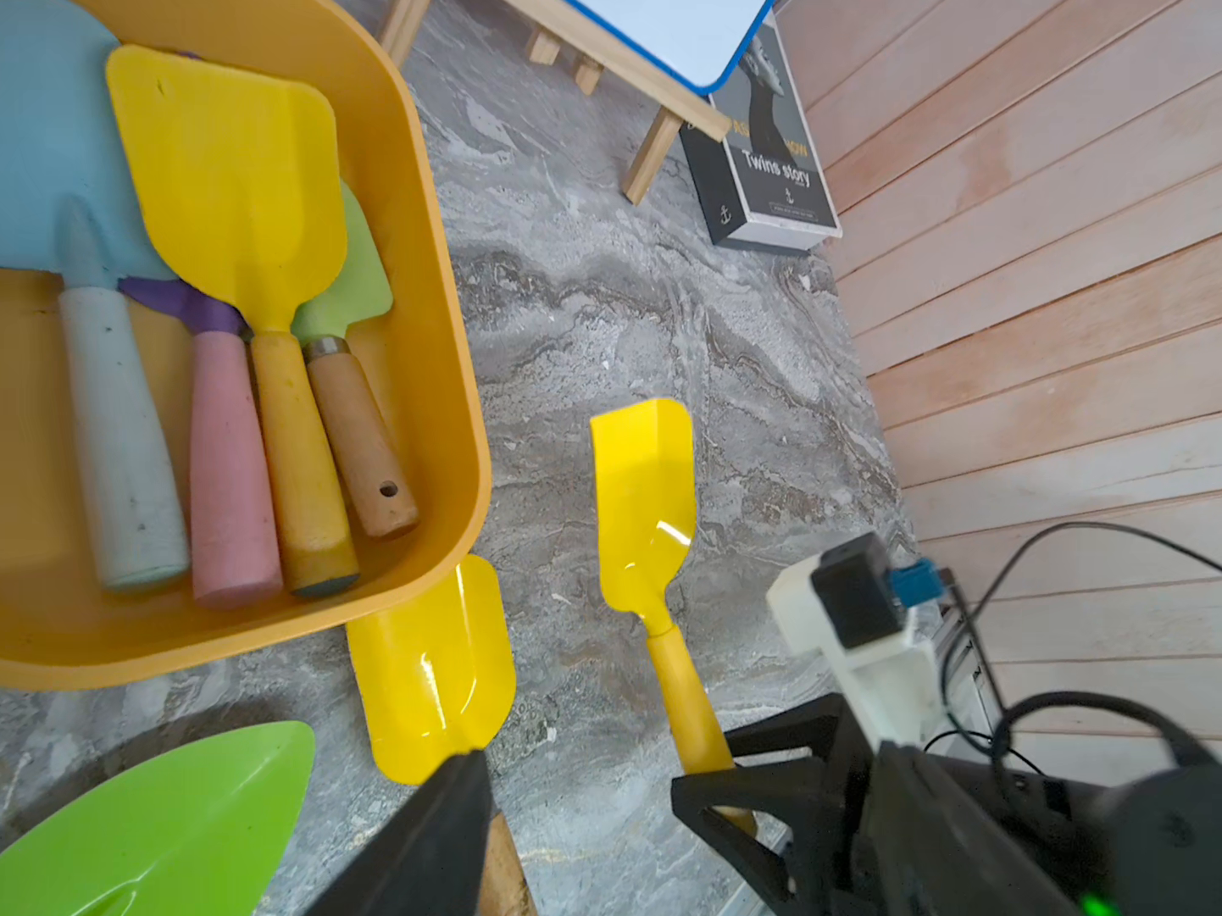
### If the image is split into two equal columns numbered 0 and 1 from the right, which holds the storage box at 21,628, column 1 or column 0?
Column 1.

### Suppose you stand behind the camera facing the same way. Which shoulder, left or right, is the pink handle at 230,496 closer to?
Left.

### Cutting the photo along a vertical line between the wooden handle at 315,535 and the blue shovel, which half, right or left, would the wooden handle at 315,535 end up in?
Right.

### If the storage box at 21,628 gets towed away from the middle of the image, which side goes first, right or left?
Left.

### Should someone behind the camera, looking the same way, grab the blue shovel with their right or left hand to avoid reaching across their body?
Left.

